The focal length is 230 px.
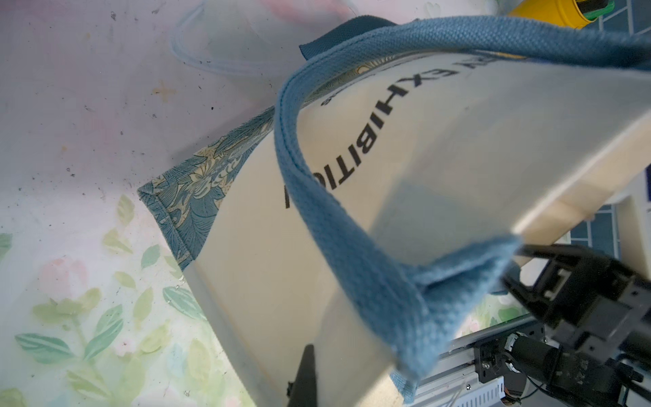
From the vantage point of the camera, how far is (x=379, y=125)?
101 millimetres

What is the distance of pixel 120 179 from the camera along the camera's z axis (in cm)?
25.0

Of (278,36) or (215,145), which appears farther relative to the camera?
(278,36)

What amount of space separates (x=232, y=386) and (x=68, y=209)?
261mm

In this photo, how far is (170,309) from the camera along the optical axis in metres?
0.26

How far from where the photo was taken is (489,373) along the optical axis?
0.43 meters

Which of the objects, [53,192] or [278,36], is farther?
[278,36]

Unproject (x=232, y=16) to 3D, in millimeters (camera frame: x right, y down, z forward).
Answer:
(-111, -240, 292)

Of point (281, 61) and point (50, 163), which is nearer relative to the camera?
point (50, 163)

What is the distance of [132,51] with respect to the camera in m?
0.26

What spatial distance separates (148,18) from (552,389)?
0.76 metres

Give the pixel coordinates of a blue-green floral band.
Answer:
[190, 190]

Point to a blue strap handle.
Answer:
(317, 211)

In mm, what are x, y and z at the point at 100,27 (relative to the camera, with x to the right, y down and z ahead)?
(-235, -190, 245)

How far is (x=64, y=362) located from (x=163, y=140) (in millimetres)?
238

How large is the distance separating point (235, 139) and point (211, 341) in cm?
23.3

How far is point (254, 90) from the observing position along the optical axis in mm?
301

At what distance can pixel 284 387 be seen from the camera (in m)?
0.10

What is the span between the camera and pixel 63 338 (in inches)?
9.11
